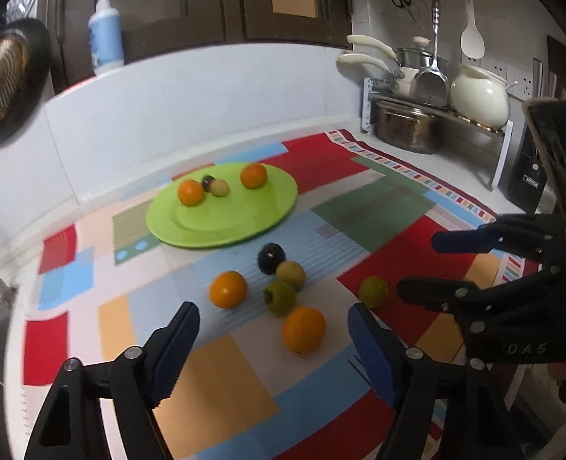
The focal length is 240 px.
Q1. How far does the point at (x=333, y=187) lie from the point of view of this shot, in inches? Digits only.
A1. 14.5

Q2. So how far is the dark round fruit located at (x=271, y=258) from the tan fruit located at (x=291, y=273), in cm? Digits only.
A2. 2.7

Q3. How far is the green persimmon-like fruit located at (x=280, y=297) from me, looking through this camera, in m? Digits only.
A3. 0.188

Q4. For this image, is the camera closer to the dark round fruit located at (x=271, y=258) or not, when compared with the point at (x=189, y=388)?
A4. No

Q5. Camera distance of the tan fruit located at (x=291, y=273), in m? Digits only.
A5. 0.208

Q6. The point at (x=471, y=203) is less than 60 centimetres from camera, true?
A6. Yes

